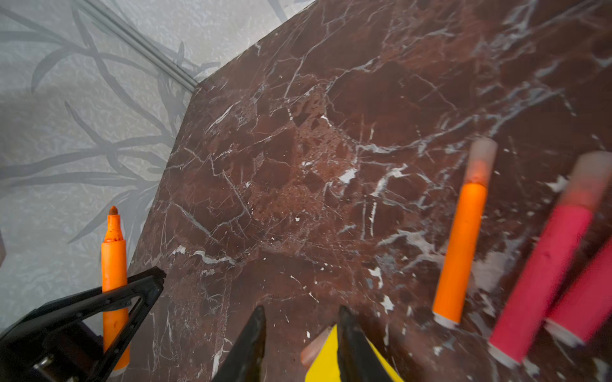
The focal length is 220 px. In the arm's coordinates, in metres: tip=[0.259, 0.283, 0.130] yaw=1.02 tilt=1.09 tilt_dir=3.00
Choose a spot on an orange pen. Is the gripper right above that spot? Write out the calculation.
Orange pen: at (449, 300)
Going straight down, the gripper lands at: (382, 313)
Gap right in the image ≈ 0.051 m
Gap up in the image ≈ 0.008 m
Image right, in the arm's axes = (cos(yaw), sin(yaw)) = (cos(1.02), sin(1.02)) = (0.523, 0.852)
Image up, in the arm's axes = (-sin(yaw), cos(yaw)) = (-0.852, 0.523)
Move = gap right × image right + gap up × image up = 0.051 × (0.523, 0.852) + 0.008 × (-0.852, 0.523) = (0.020, 0.048) m
New position = tip + move = (0.259, 0.283) + (0.020, 0.048) = (0.279, 0.331) m
Length of the move = √(0.020² + 0.048²) = 0.052 m
Lined up (within 0.02 m)? 0.052 ≥ 0.02, so no
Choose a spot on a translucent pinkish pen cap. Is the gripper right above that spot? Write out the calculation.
Translucent pinkish pen cap: at (483, 149)
Going straight down, the gripper lands at: (382, 313)
Gap right in the image ≈ 0.102 m
Gap up in the image ≈ 0.106 m
Image right, in the arm's axes = (cos(yaw), sin(yaw)) = (cos(1.02), sin(1.02)) = (0.523, 0.852)
Image up, in the arm's axes = (-sin(yaw), cos(yaw)) = (-0.852, 0.523)
Move = gap right × image right + gap up × image up = 0.102 × (0.523, 0.852) + 0.106 × (-0.852, 0.523) = (-0.037, 0.142) m
New position = tip + move = (0.259, 0.283) + (-0.037, 0.142) = (0.222, 0.425) m
Length of the move = √((-0.037)² + 0.142²) = 0.147 m
Lined up (within 0.02 m)? 0.147 ≥ 0.02, so no
